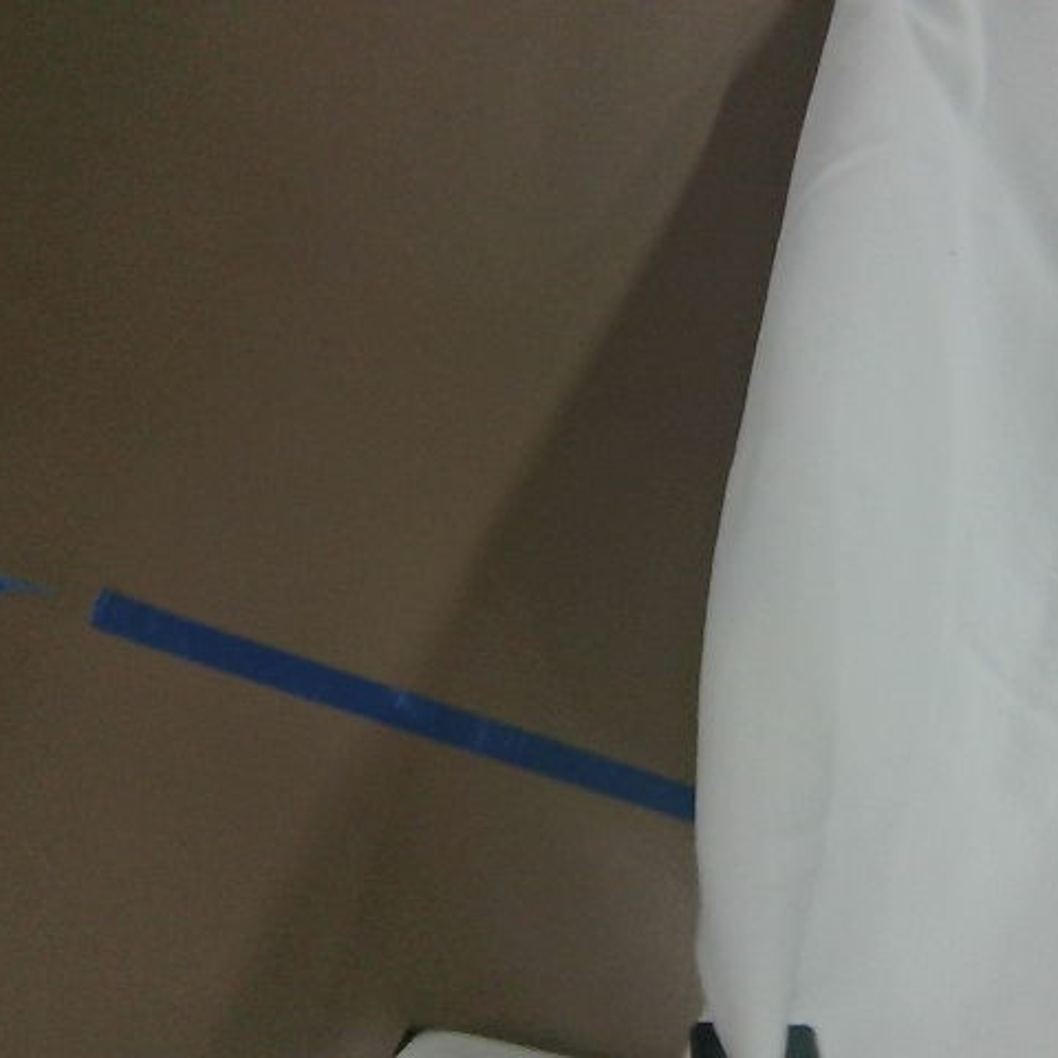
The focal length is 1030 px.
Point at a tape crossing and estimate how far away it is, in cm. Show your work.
Position in the image: (131, 618)
Opposite edges: (93, 607), (693, 808)
Span in pixels = √((693 − 93)² + (808 − 607)²) = 633 px
True span ≈ 15.7 cm
Distance = focal length × true span / span in pixels = 1030 × 15.7 / 633 = 25.5 cm
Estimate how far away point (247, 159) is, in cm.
23.9
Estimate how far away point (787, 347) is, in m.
0.261
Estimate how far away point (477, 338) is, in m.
0.252
